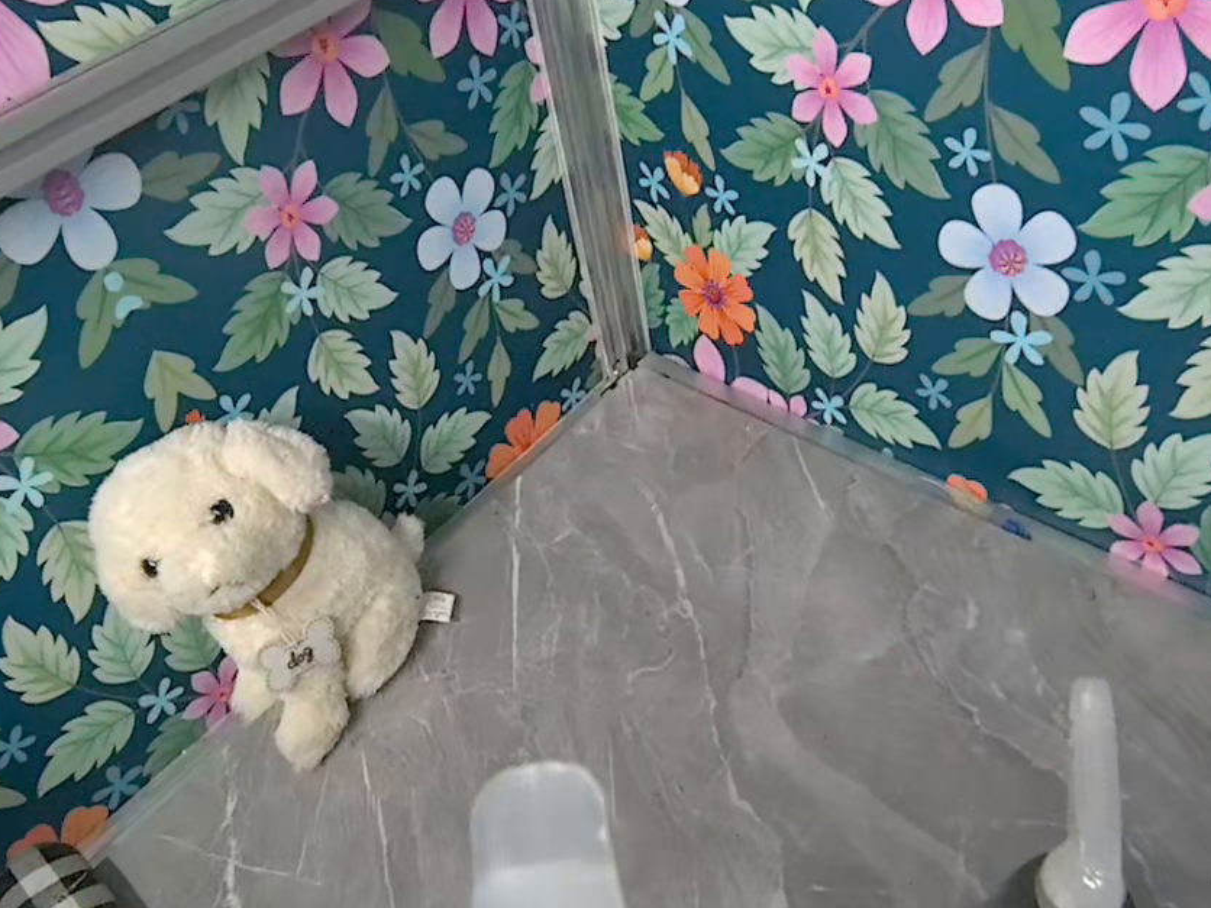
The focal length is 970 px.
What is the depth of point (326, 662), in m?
0.676
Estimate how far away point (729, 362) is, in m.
0.863
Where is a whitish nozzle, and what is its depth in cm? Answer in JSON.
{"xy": [1085, 889], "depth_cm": 36.7}
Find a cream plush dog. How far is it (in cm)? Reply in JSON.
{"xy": [226, 539], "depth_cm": 59.1}
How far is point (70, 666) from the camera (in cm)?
67.6
